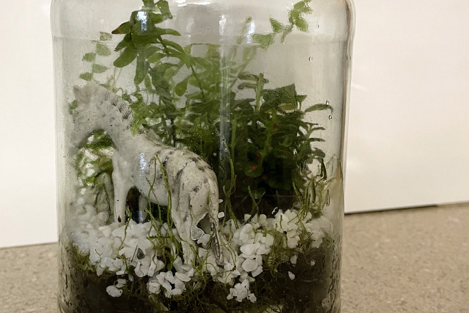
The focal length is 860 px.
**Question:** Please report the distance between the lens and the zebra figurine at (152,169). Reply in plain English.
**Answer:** In this image, the depth of the zebra figurine at (152,169) is roughly 262 mm.

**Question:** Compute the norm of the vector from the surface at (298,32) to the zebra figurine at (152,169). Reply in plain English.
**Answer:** Measured point to point, the surface at (298,32) and the zebra figurine at (152,169) are 65 mm apart.

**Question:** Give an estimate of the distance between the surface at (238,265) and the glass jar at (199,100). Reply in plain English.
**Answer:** The distance of the surface at (238,265) from the glass jar at (199,100) is about 52 mm.

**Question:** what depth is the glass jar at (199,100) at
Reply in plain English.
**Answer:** The glass jar at (199,100) is at a depth of 268 mm.

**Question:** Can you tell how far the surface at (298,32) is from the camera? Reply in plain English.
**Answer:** Relative to the camera, the surface at (298,32) sits at a depth of 279 mm.

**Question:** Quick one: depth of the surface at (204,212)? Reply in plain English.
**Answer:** The distance between the camera and the surface at (204,212) comes out to 258 mm.

